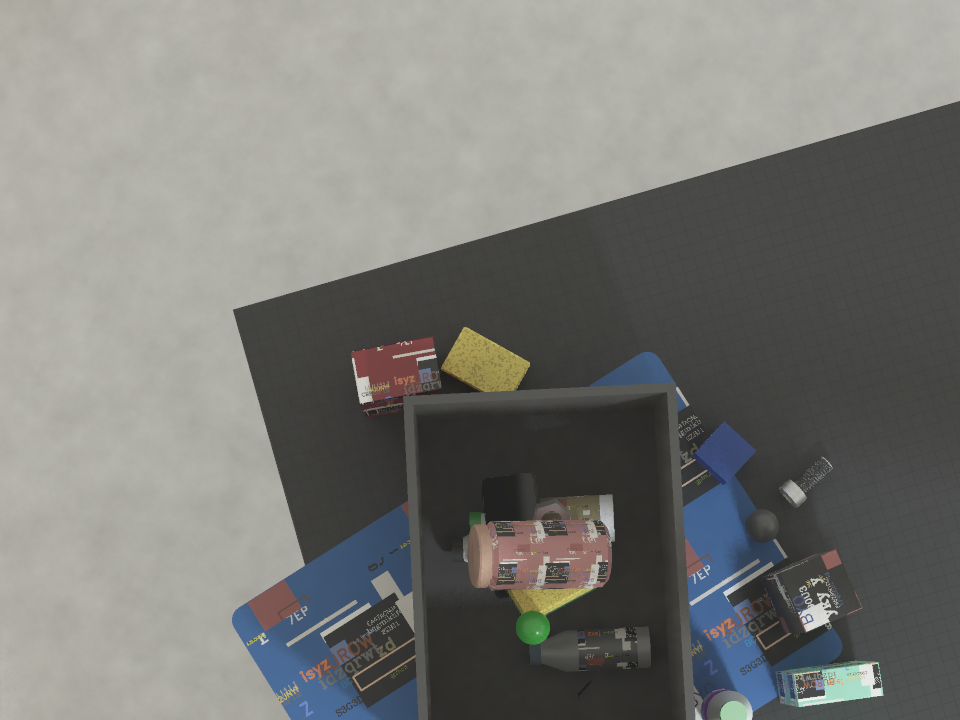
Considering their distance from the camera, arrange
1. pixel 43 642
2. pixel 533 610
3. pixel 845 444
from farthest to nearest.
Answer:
pixel 43 642
pixel 845 444
pixel 533 610

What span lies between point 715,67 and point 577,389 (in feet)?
4.106

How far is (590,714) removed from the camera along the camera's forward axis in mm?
3030

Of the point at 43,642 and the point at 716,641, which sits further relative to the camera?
the point at 43,642

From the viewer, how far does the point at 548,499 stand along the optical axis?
117.28 inches

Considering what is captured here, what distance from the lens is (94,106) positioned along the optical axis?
397.3 cm

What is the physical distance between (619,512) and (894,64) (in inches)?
47.87

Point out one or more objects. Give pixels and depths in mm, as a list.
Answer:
- bolt [804, 482]: 3039 mm
- box [829, 683]: 2861 mm

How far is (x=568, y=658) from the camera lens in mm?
2991

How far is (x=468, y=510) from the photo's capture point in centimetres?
305.5

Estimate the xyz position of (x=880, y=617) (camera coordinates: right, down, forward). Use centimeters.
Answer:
(47.0, 30.2, 304.6)

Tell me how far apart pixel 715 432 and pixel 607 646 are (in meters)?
0.278

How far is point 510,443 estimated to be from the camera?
10.052 feet

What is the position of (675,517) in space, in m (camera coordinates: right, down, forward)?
(0.214, 0.172, 2.838)

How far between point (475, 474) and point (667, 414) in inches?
11.77

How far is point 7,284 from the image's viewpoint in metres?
3.944

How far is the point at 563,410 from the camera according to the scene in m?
3.019

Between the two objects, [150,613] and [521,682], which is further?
[150,613]
